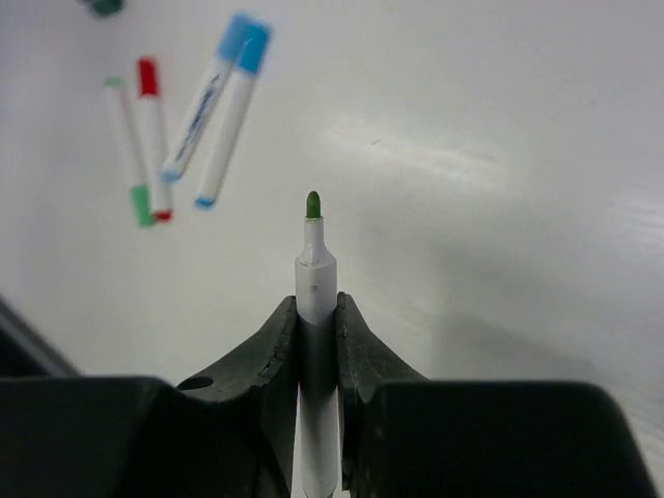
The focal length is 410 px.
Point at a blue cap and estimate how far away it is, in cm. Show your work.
Pixel: (256, 38)
Edge pixels: (249, 73), (259, 24)
Size in pixels = sqrt((259 - 249)**2 + (73 - 24)**2) = 50 px
True size ~ 3.0 cm
Depth = focal length * true size / size in pixels = 410 * 3.0 / 50 = 24.6 cm
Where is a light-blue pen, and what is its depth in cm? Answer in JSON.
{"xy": [229, 49], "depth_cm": 26.4}
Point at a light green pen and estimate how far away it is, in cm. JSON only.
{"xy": [116, 93], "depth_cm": 32.1}
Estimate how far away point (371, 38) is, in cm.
22.2
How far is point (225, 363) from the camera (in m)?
0.087
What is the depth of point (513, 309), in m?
0.193
